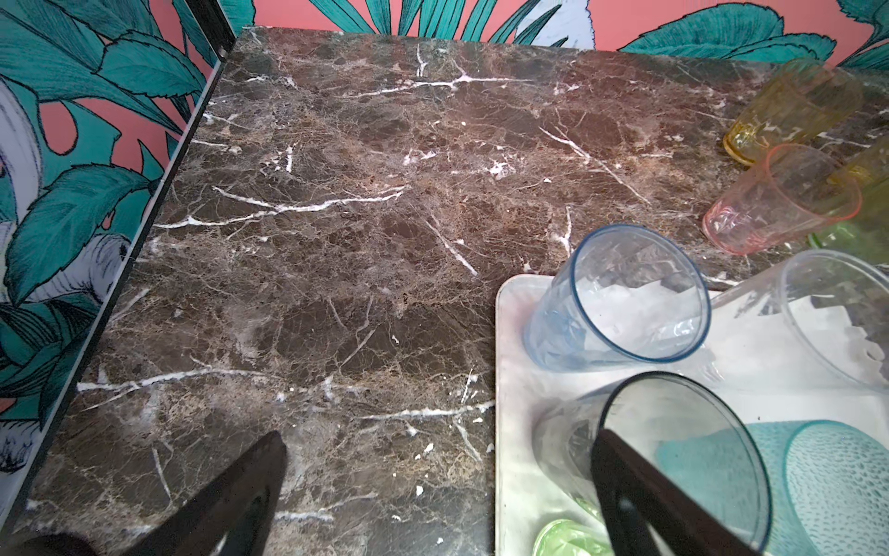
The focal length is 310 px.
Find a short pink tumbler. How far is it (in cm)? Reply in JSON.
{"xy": [776, 201], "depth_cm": 29.4}
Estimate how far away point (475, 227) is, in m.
0.367
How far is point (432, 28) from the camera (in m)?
0.500
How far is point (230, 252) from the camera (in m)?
0.345
